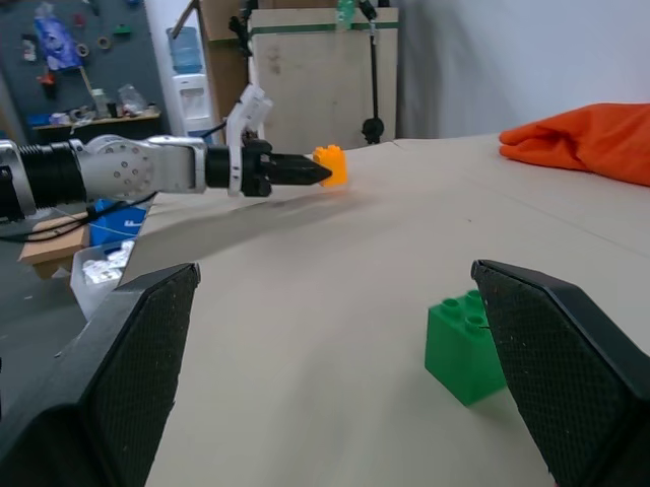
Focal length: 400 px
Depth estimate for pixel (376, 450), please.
Around 170 mm.
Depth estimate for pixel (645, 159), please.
Around 442 mm.
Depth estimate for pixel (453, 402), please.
Around 191 mm.
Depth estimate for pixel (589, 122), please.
Around 512 mm.
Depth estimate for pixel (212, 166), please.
Around 421 mm.
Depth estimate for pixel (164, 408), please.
Around 78 mm.
